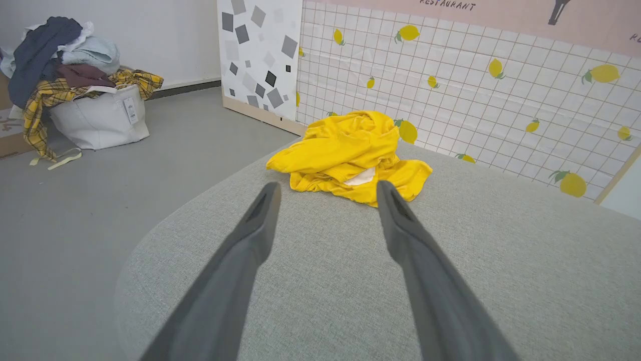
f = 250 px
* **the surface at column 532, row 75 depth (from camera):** 0.740 m
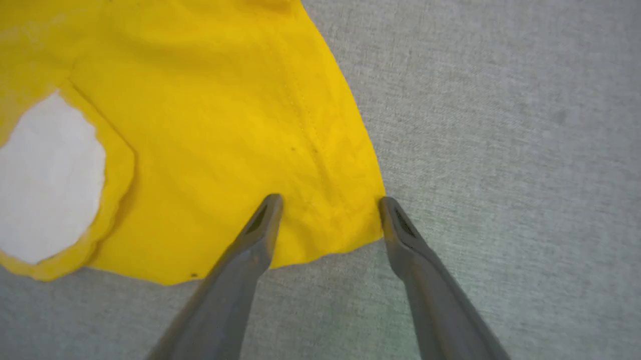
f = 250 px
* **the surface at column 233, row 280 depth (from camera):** 0.065 m
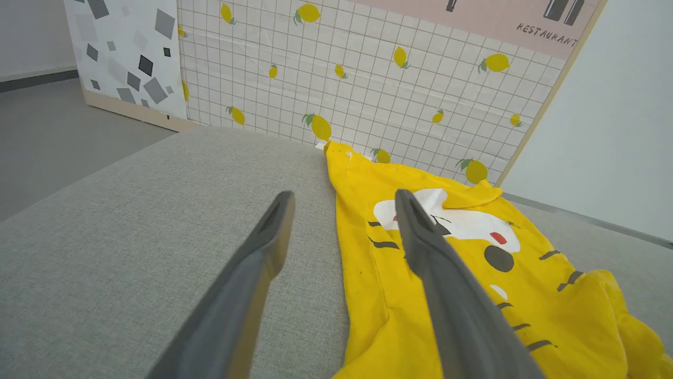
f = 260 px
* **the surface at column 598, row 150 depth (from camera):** 0.951 m
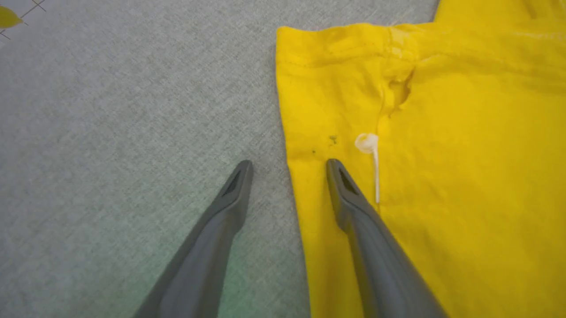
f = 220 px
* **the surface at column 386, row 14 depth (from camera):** 0.129 m
